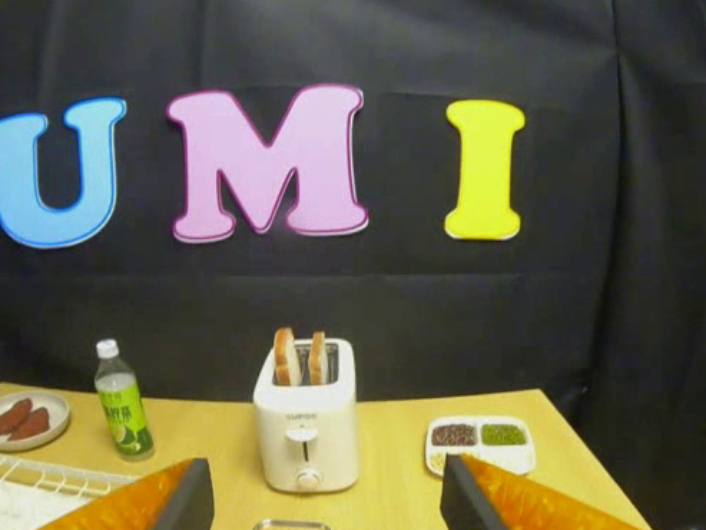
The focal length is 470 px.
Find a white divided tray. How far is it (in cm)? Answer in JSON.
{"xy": [511, 456], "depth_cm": 57.9}
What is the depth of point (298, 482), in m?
0.53
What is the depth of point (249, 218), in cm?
81.7
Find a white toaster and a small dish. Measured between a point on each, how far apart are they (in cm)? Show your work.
White toaster: at (301, 417), depth ≈ 51.3 cm
Small dish: at (47, 398), depth ≈ 76.1 cm
Difference in the image plane ≈ 52.1 cm
Depth difference = 76.1 - 51.3 = 24.8 cm
Straight-line distance = √(difference in the image plane² + depth difference²) = √(52.1² + 24.8²) = 57.7 cm
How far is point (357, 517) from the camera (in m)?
0.50
